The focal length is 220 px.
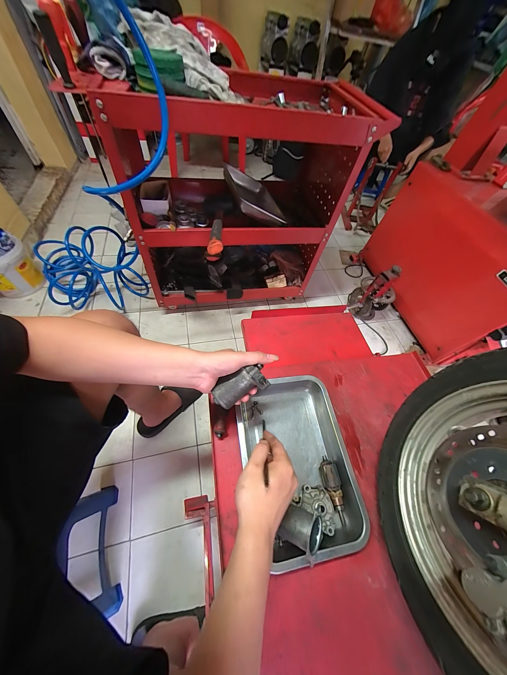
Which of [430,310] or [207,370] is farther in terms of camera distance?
[430,310]

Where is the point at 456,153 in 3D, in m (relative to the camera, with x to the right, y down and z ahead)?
(0.805, -0.731, 0.890)

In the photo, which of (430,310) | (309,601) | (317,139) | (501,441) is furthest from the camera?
(430,310)

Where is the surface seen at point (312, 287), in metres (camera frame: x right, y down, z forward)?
(0.317, -0.268, 1.206)

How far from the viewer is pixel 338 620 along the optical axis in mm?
357

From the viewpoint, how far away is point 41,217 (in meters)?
1.203

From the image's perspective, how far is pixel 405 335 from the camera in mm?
1114

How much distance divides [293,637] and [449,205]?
1.350 meters

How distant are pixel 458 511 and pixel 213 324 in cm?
90.1

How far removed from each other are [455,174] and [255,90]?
2.858 ft

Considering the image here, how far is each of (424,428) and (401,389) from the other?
0.631 ft

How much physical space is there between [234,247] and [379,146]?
3.556 ft

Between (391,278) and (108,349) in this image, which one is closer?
(108,349)

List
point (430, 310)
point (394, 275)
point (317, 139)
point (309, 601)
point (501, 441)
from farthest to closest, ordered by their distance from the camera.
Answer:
point (430, 310) → point (394, 275) → point (317, 139) → point (309, 601) → point (501, 441)

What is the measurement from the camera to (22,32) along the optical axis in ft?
3.845

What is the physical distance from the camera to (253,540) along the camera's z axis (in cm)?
25.5

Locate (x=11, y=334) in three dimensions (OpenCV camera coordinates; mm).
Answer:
(-302, -4, 280)

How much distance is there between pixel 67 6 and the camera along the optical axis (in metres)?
0.461

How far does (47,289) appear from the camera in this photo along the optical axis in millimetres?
983

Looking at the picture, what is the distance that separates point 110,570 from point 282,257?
117.7 centimetres

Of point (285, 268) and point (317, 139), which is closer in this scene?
point (317, 139)

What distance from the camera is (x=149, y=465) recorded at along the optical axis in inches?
27.69

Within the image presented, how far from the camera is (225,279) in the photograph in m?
1.064
